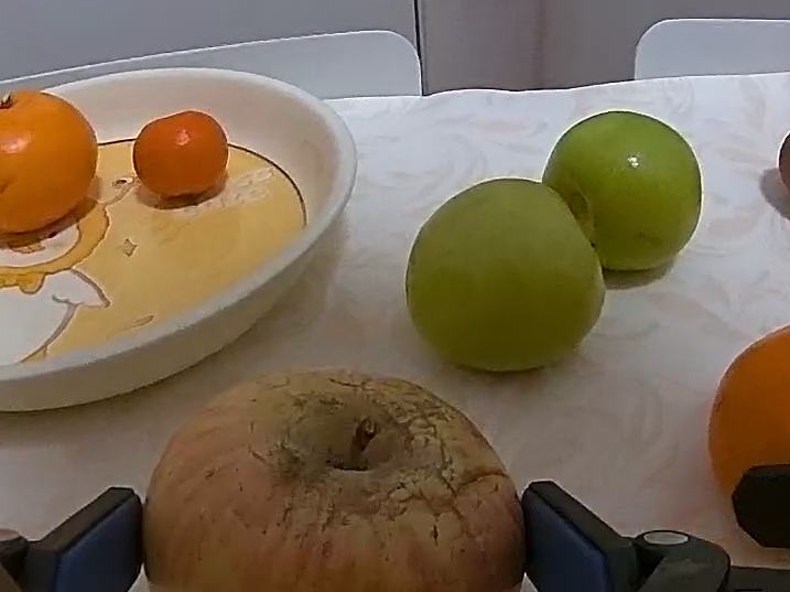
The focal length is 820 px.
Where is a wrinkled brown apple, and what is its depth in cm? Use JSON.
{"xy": [334, 549], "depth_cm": 12.0}
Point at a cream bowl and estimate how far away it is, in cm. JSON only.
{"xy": [285, 126], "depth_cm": 32.1}
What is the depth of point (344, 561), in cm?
11.9
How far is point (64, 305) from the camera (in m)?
0.272
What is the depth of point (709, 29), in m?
0.350
